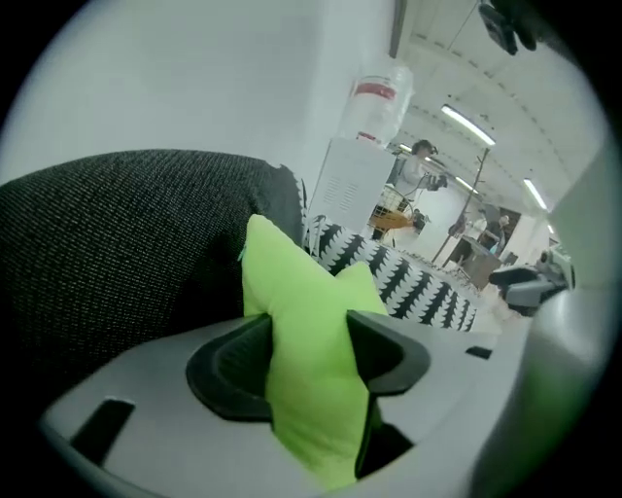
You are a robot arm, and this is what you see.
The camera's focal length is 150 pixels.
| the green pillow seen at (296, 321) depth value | 0.098 m |
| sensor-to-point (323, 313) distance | 0.098 m |
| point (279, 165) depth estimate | 0.242 m |
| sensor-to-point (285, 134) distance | 0.270 m |
